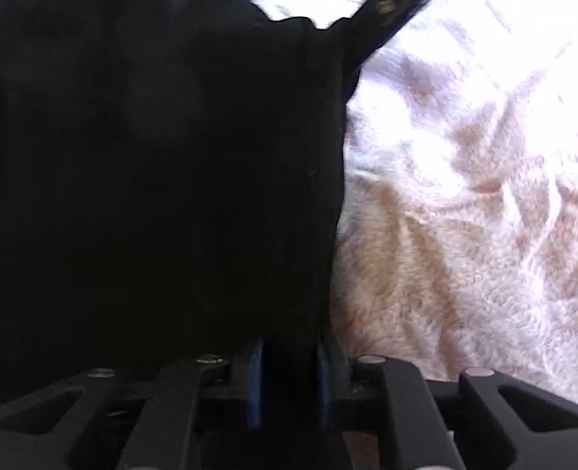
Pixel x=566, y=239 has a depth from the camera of 18.0 cm.
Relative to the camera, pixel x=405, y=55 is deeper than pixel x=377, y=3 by 9.8 cm.
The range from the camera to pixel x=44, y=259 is 22.7 cm.
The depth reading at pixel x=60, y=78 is 27.8 cm.
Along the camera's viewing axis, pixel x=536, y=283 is 17.4 cm out.
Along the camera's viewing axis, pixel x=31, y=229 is 23.8 cm out.
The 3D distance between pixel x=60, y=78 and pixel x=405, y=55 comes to 20.6 cm.
